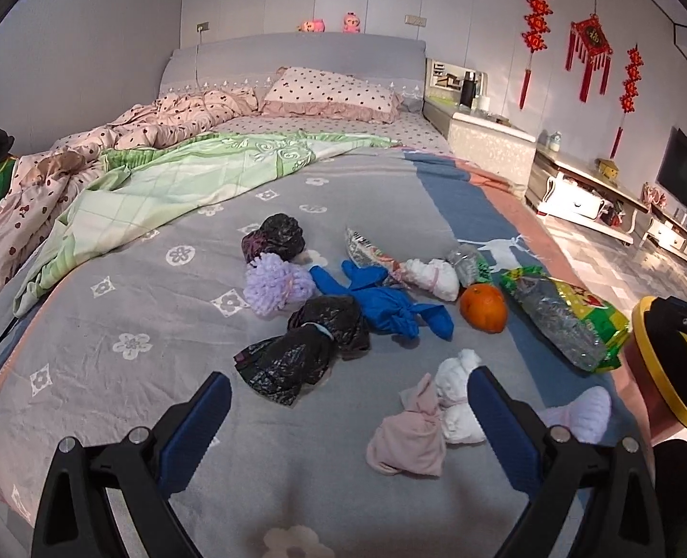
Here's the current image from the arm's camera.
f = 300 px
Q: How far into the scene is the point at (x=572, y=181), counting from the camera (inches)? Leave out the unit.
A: 63.3
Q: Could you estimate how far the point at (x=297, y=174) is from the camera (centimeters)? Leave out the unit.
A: 61.9
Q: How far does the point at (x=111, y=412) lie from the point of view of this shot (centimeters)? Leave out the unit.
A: 17.5
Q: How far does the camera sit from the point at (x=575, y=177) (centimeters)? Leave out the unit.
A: 156.8
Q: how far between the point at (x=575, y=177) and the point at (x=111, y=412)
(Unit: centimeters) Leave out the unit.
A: 251.1
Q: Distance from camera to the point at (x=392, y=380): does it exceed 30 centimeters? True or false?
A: False
